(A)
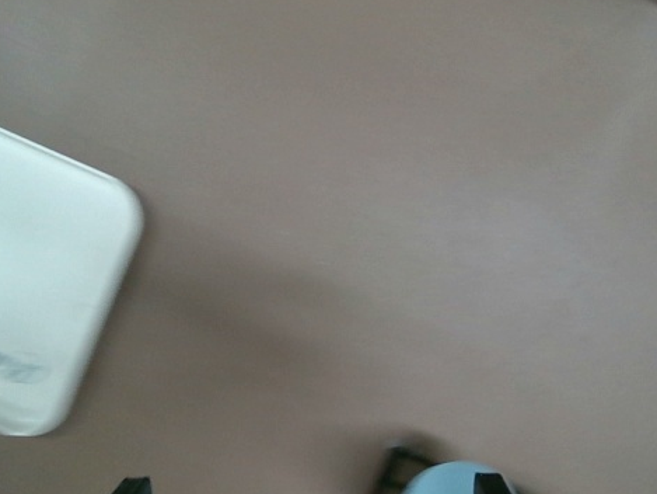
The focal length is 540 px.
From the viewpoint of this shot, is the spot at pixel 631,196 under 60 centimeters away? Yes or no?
Yes
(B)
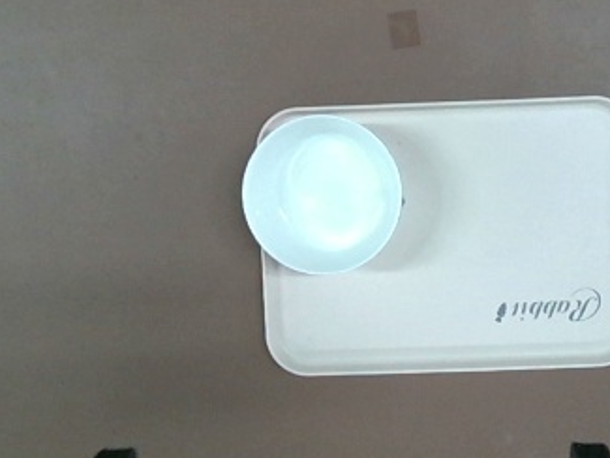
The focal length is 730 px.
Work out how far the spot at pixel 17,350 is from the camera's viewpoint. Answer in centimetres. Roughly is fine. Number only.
66
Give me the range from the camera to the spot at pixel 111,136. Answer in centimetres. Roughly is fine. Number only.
62
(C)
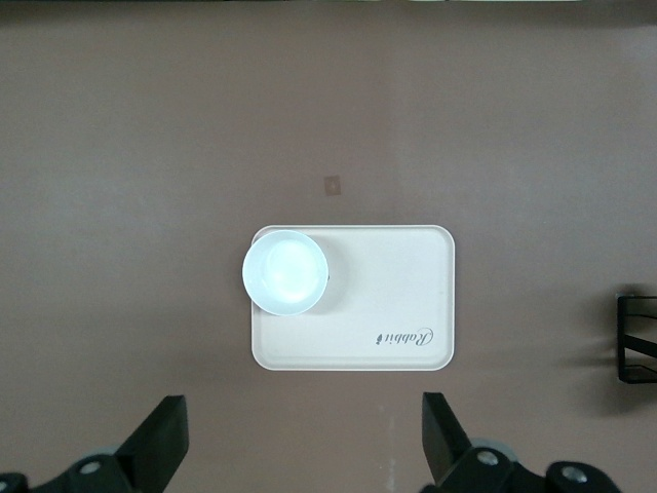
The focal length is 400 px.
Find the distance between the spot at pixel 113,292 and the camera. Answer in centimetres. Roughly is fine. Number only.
61
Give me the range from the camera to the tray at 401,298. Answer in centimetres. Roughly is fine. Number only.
60
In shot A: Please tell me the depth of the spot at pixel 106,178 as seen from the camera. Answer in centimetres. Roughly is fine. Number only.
43
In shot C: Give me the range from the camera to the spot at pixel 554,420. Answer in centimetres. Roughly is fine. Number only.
60
